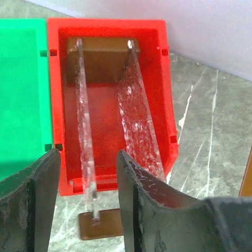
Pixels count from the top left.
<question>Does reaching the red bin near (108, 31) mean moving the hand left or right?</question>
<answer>right</answer>
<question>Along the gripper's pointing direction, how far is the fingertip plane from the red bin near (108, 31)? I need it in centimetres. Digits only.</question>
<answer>13.3</answer>
